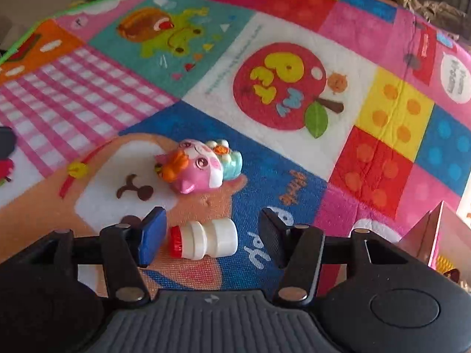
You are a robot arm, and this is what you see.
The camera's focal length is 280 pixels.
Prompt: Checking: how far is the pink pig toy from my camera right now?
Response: Approximately 20.5 cm.

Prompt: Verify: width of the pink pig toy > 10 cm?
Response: No.

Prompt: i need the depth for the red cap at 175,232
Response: Approximately 17.1 cm.

